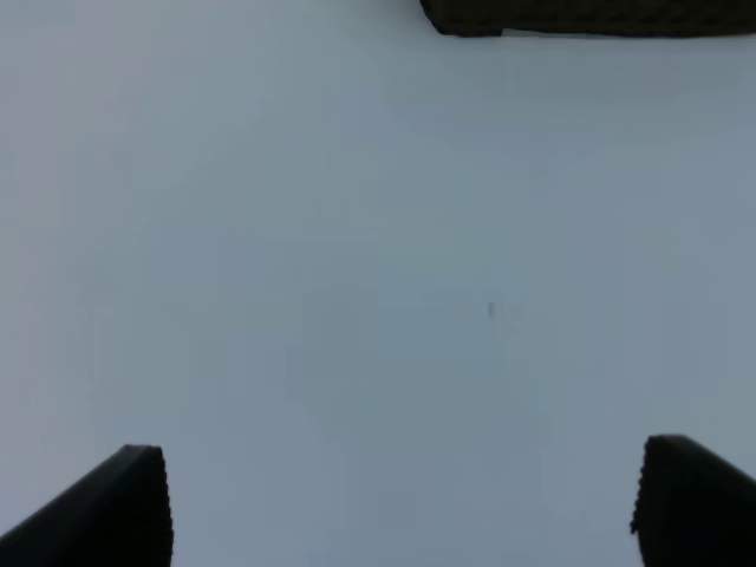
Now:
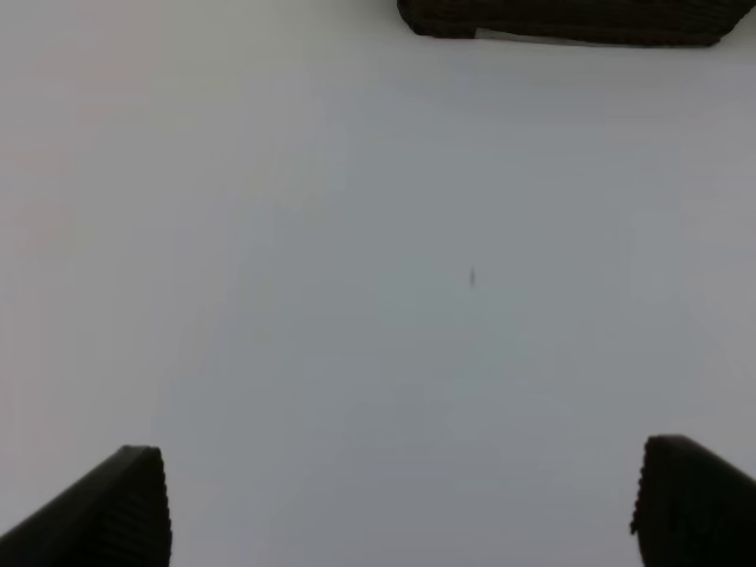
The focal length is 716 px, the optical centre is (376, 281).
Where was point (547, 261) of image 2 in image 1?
[570, 289]
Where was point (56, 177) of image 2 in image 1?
[98, 216]
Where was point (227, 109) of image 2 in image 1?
[254, 133]
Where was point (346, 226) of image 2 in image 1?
[374, 257]
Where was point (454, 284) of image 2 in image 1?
[478, 315]
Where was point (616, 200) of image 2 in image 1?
[642, 219]
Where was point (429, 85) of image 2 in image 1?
[455, 95]
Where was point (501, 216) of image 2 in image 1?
[526, 241]
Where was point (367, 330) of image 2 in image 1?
[397, 365]
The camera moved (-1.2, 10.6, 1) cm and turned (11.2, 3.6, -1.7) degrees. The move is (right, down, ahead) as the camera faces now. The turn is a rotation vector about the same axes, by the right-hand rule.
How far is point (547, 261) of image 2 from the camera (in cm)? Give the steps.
Same point in image 1: (570, 289)
Lens distortion: small
With the camera's turn undone = (570, 289) rotated by (-11.2, -3.6, 1.7) degrees = (524, 435)
Parallax in y = 435 - 261 = 174 px
Pixels from centre = 435 - 281 = 154 px
Depth = (focal length · move down - pixels from centre · move ahead) / parallax = (716 · 10.6 - 154 · 1) / 174 = (7589.6 - 154) / 174 = 7435.6 / 174 = 42.7 cm
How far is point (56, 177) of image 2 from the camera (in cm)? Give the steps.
Same point in image 1: (98, 216)
Lens distortion: small
With the camera's turn undone = (98, 216) rotated by (-11.2, -3.6, 1.7) degrees = (45, 347)
Parallax in y = 347 - 177 = 170 px
Pixels from centre = 347 - 281 = 66 px
Depth = (focal length · move down - pixels from centre · move ahead) / parallax = (716 · 10.6 - 66 · 1) / 170 = (7589.6 - 66) / 170 = 7523.6 / 170 = 44.3 cm
